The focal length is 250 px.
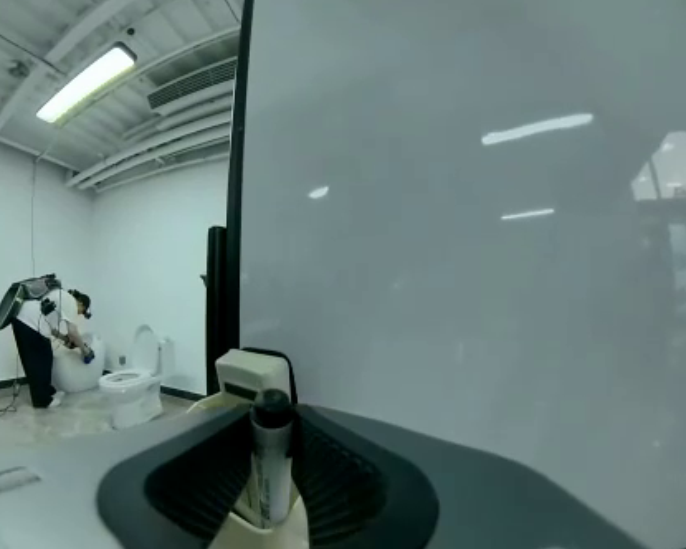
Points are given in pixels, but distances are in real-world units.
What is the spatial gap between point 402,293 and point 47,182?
162.10 inches

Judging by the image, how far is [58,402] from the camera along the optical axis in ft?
3.951

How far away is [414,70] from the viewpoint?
0.614ft

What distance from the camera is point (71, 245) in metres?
2.014

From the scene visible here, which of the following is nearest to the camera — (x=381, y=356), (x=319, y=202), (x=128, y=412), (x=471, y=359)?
(x=471, y=359)

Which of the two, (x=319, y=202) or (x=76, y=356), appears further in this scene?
(x=76, y=356)

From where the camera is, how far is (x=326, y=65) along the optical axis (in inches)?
8.49

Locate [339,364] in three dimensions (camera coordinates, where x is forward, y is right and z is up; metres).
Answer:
(0.198, -0.001, -0.073)

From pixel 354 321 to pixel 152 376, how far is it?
2.341 meters

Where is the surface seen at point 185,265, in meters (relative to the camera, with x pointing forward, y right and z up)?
(2.239, -1.610, 0.108)

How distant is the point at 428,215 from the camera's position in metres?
0.183

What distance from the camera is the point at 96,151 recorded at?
1.940 m

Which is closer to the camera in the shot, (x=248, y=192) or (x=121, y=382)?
(x=248, y=192)

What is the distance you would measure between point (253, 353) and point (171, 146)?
8.727 ft

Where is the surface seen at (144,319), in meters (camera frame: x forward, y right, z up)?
(2.220, -2.227, -0.524)

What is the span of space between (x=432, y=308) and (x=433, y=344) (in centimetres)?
2.6

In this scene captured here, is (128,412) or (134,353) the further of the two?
(134,353)

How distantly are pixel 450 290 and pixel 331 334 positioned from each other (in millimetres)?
95

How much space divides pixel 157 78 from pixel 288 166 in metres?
2.401

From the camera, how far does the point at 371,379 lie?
0.189 m

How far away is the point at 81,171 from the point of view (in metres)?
2.071

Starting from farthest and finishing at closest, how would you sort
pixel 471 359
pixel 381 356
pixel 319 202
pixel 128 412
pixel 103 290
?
pixel 103 290
pixel 128 412
pixel 319 202
pixel 381 356
pixel 471 359

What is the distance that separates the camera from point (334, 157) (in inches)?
8.21
